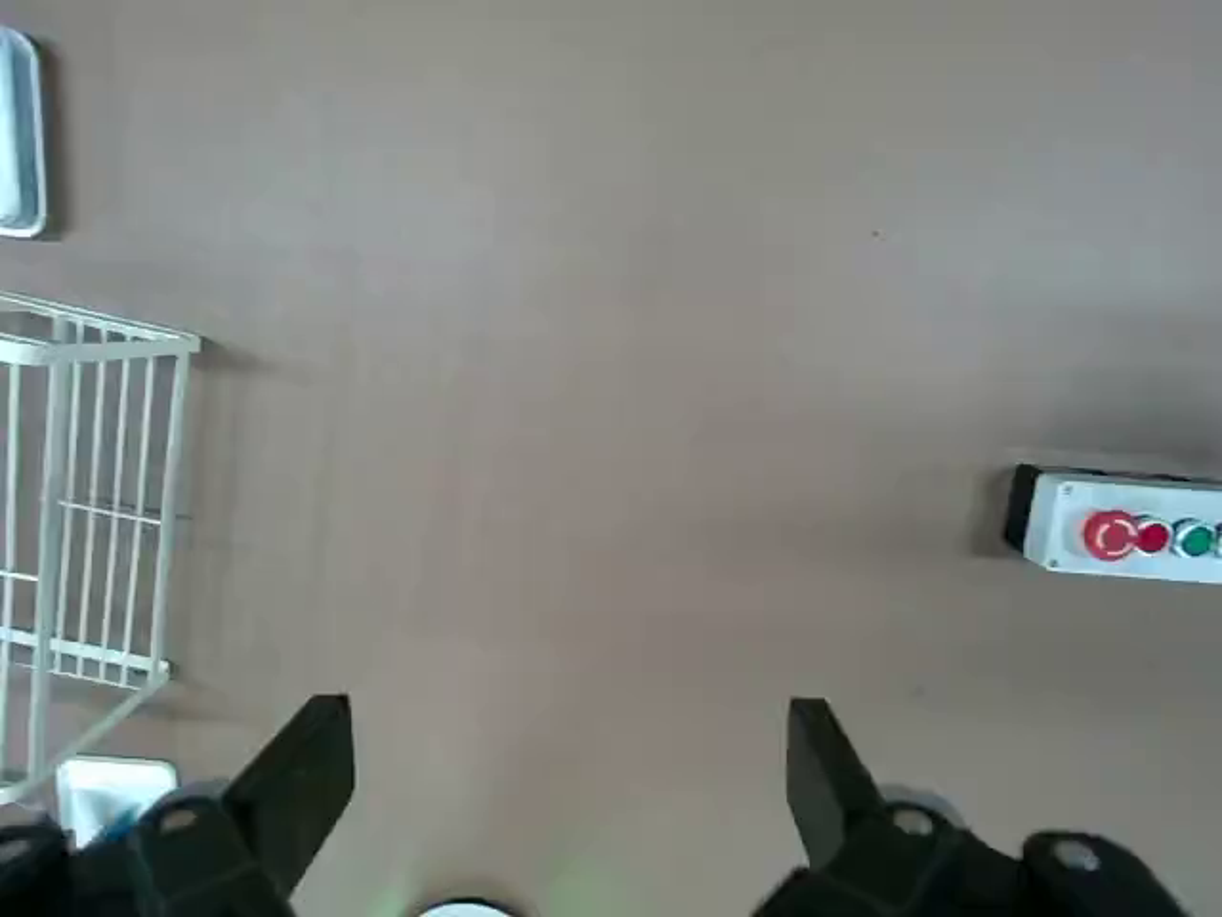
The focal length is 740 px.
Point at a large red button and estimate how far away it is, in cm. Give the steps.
Position in the image: (1110, 533)
Endpoints: (1083, 535), (1137, 535)
Span in the image = 1137 - 1083 = 54 px
True span ≈ 3.7 cm
Depth = focal length * true span / span in the image = 740 * 3.7 / 54 = 50.7 cm
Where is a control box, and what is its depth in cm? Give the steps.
Position in the image: (1075, 520)
Endpoints: (1111, 576), (1119, 475)
Span in the image = sqrt((1119 - 1111)^2 + (576 - 475)^2) = 101 px
True span ≈ 7.6 cm
Depth = focal length * true span / span in the image = 740 * 7.6 / 101 = 55.7 cm
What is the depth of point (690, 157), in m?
0.57
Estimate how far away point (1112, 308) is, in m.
0.59
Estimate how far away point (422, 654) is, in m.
0.66
